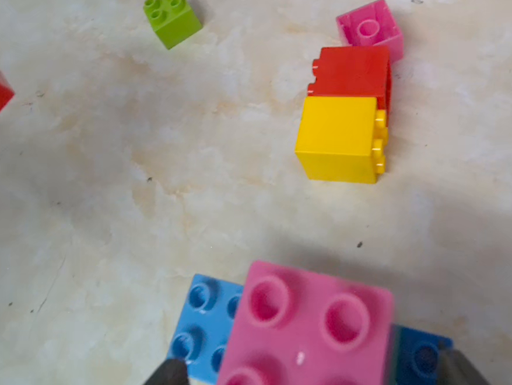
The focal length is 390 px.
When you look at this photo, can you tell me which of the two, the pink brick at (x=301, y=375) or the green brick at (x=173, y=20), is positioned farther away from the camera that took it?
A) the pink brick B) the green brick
B)
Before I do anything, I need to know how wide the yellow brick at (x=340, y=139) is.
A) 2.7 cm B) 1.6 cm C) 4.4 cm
C)
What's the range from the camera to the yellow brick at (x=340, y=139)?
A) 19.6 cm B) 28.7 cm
A)
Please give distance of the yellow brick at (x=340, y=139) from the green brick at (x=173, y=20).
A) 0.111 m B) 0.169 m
B)
